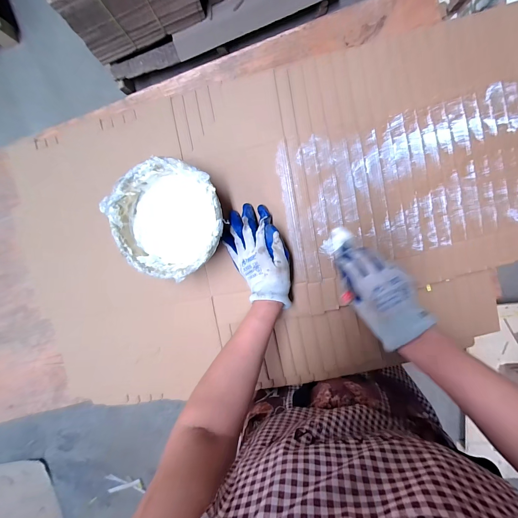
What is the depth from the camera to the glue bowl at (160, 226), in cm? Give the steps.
Opposite edges: (160, 157), (160, 278)
Actual size across the view ~ 21.3 cm
Size in pixels = 278 - 157 = 121 px
Focal length ~ 260 px
Depth = focal length * actual size / size in pixels = 260 * 21.3 / 121 = 45.8 cm
